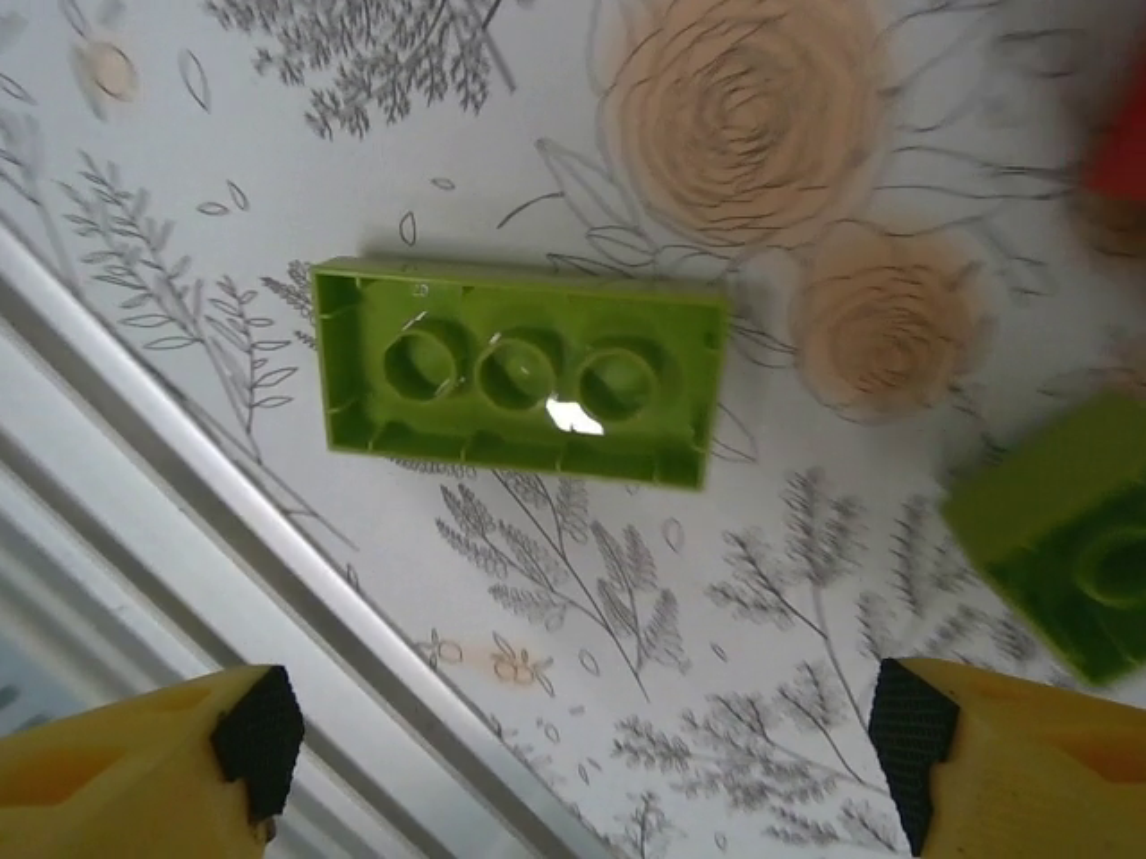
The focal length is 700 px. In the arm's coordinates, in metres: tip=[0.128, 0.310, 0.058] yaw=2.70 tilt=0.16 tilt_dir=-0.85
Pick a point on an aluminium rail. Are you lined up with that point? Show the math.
Aluminium rail: pixel (144, 501)
Spot straight below the gripper: (616, 530)
Offset right in the picture ≈ -0.101 m
Offset up in the picture ≈ 0.001 m
Picture right, in the arm's axes = (cos(yaw), sin(yaw)) = (cos(2.70), sin(2.70)) = (-0.904, 0.427)
Picture up, in the arm's axes = (-sin(yaw), cos(yaw)) = (-0.427, -0.904)
Move = offset right · picture right + offset up · picture up = -0.101 · (-0.904, 0.427) + 0.001 · (-0.427, -0.904) = (0.091, -0.044) m
Goal = tip + move = (0.128, 0.310) + (0.091, -0.044) = (0.219, 0.266) m
Length of the move = √(0.091² + (-0.044)²) = 0.101 m
Lined up (within 0.02 m)? 0.101 ≥ 0.02, so no
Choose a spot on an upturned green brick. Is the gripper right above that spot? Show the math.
Upturned green brick: pixel (520, 376)
Spot straight below the gripper: (616, 530)
Offset right in the picture ≈ -0.015 m
Offset up in the picture ≈ 0.033 m
Picture right, in the arm's axes = (cos(yaw), sin(yaw)) = (cos(2.70), sin(2.70)) = (-0.904, 0.427)
Picture up, in the arm's axes = (-sin(yaw), cos(yaw)) = (-0.427, -0.904)
Move = offset right · picture right + offset up · picture up = -0.015 · (-0.904, 0.427) + 0.033 · (-0.427, -0.904) = (-0.001, -0.036) m
Goal = tip + move = (0.128, 0.310) + (-0.001, -0.036) = (0.127, 0.274) m
Length of the move = √((-0.001)² + (-0.036)²) = 0.036 m
Lined up (within 0.02 m)? 0.036 ≥ 0.02, so no
